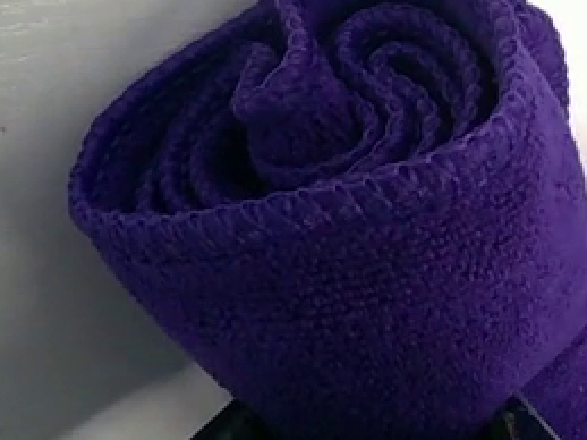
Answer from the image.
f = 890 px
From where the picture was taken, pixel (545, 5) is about 20.3 centimetres away.
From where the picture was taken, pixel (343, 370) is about 11.7 centimetres away.
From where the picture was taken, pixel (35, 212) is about 13.6 centimetres away.
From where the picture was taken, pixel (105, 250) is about 11.5 centimetres away.
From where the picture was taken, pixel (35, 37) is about 12.8 centimetres away.
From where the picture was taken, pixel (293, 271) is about 10.7 centimetres away.
